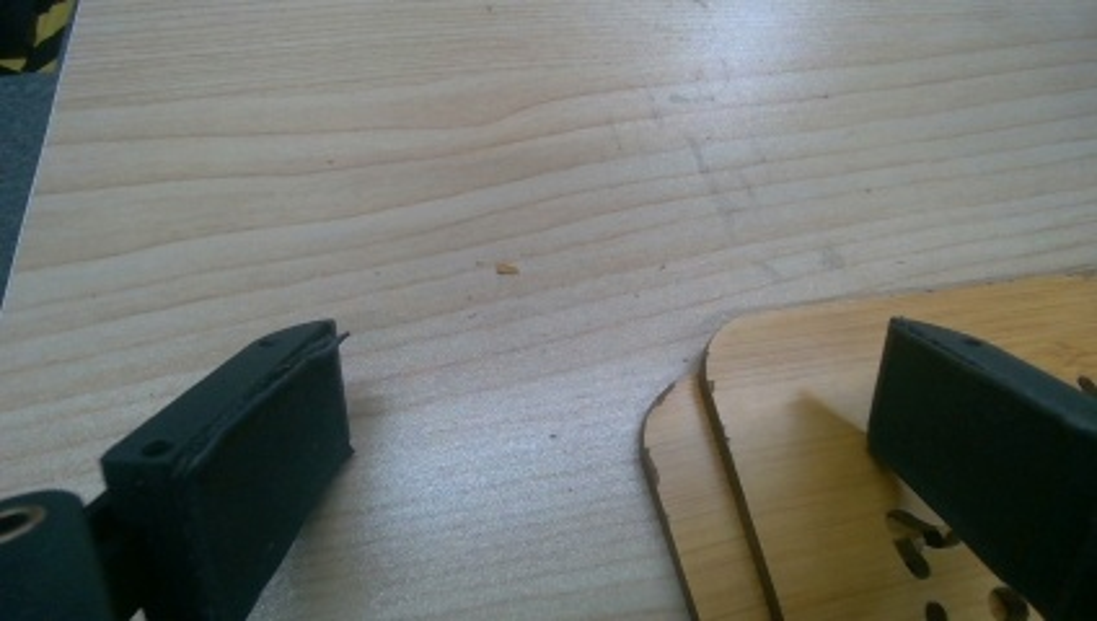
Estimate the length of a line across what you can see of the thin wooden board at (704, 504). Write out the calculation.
Real size: about 1.3 cm
Edge pixels: (660, 518), (731, 496)
Apparent size = sqrt((731 - 660)^2 + (518 - 496)^2) = 74 px
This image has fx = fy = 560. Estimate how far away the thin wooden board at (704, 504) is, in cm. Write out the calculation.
Depth = focal length * real size / apparent size = 560 * 1.3 / 74 = 9.8 cm
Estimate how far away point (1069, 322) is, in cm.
11.2
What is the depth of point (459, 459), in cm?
9.8
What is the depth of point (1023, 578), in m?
0.065
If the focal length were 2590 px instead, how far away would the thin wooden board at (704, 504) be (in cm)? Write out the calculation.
Depth = focal length * real size / apparent size = 2590 * 1.3 / 74 = 45.5 cm
